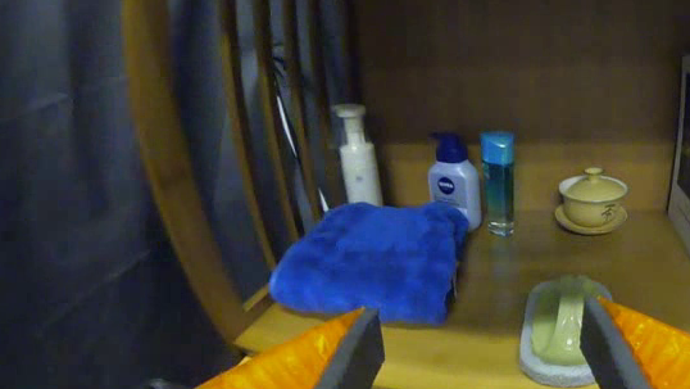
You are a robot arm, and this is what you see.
Length of the straight line joining the worktop at (470, 365) and pixel (128, 134), in cm? A rough figure will do.
86 centimeters
Which is nearer to the camera, would you say: the worktop at (470, 365) or the lidded teacup at (594, 197)?
The worktop
What's the spatial distance between the folded blue towel at (371, 258) and the lidded teacup at (594, 197), in cm? A rough figure will do.
27 centimeters
What's the distance to the folded blue towel at (371, 258) from the camera position, in cm? A rough figure will do.
40 centimeters
